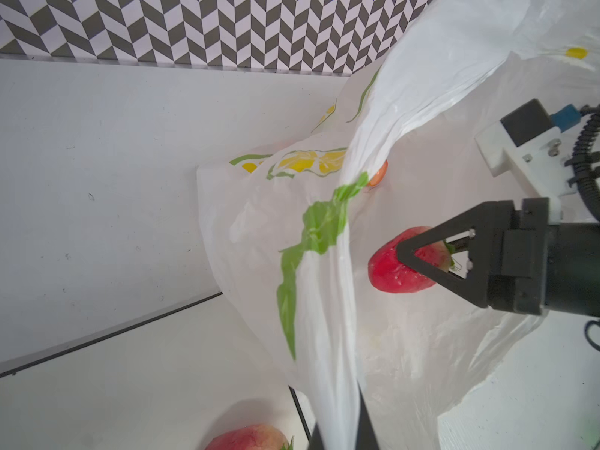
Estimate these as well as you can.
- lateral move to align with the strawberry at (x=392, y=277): 2 inches right.
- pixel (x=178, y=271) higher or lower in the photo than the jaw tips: Higher.
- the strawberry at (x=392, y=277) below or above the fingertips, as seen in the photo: Above.
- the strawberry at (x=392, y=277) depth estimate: 9 inches.
